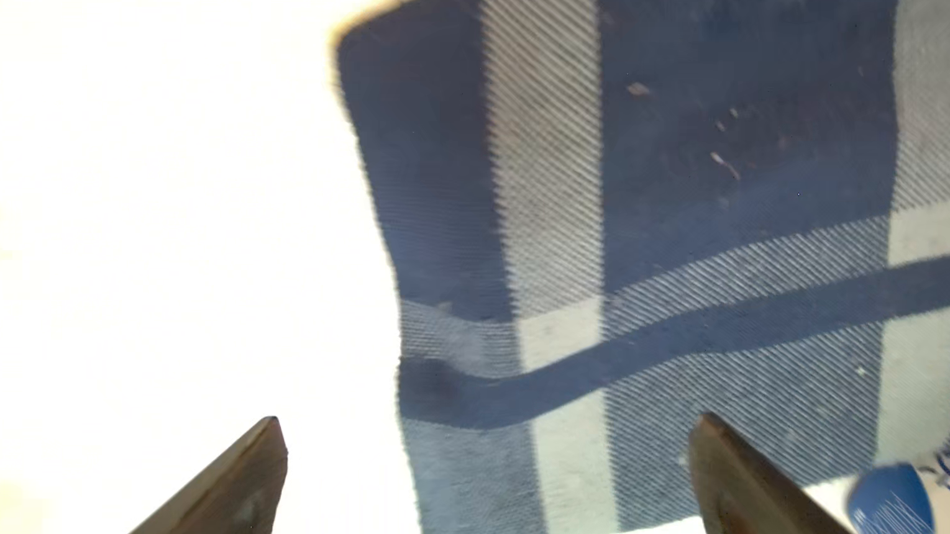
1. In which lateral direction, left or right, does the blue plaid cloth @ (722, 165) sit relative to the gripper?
Right, that's it.
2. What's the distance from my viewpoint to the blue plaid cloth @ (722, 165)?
13 cm or so.
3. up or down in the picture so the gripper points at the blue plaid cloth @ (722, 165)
Should be up.
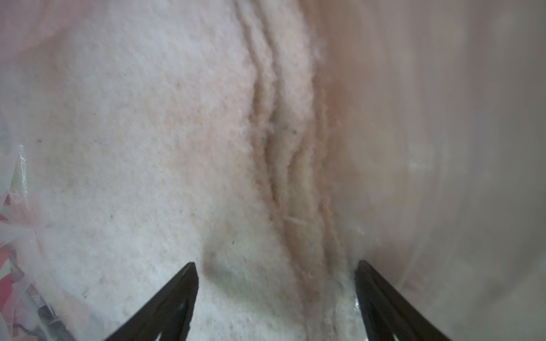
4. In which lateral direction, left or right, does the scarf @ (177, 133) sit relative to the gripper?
Left, that's it.
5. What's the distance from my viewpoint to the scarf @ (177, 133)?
10 cm or so.
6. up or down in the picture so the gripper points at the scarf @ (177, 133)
Should be up.
